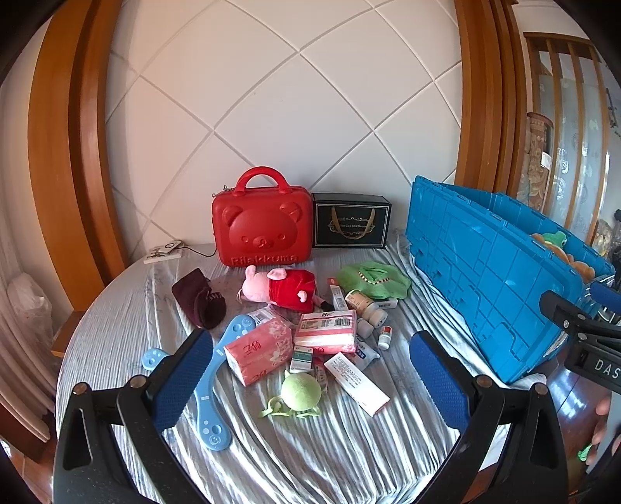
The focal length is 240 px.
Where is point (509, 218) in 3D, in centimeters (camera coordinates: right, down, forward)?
(70.2, -14.9, 60.6)

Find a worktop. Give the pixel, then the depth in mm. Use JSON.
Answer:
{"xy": [349, 445], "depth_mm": 290}

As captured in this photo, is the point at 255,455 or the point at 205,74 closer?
the point at 255,455

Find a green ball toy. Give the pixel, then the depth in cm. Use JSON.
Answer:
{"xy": [300, 392], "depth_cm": 34.1}

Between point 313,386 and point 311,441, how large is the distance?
0.317ft

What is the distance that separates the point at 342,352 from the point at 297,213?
391 mm

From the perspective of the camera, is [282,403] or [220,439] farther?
[282,403]

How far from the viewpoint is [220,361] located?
39.0cm

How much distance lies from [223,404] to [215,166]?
0.741 meters

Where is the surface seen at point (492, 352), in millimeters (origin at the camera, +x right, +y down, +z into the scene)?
(363, 182, 344)

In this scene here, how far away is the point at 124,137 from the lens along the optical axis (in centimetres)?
59.3

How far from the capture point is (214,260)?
0.767 meters

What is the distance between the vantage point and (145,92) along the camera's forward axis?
0.534 metres

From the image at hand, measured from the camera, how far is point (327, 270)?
729mm

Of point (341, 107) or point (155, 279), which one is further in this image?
point (341, 107)

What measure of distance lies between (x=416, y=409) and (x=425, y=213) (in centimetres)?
48.0

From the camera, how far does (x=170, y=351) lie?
43.0cm

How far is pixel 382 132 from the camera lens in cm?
81.1

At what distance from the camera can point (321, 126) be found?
765 millimetres

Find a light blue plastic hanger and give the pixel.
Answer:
[208,395]

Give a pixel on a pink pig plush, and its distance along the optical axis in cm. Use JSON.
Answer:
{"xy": [278, 287], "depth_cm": 54.2}

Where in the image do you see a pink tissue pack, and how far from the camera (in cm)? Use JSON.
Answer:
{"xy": [259, 351], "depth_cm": 36.8}

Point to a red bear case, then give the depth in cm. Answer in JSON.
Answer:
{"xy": [262, 229], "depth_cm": 64.7}
